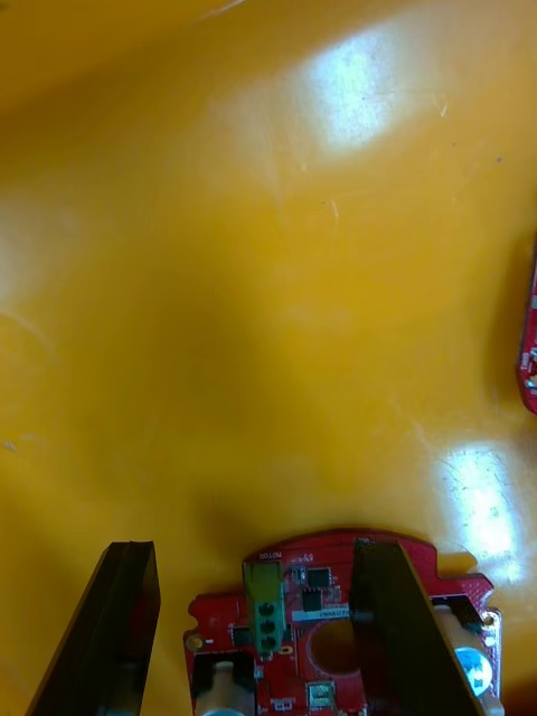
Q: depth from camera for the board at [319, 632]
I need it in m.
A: About 0.126 m
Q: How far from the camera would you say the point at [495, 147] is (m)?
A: About 0.089 m
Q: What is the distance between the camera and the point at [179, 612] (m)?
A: About 0.130 m
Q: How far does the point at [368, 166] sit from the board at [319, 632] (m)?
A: About 0.125 m
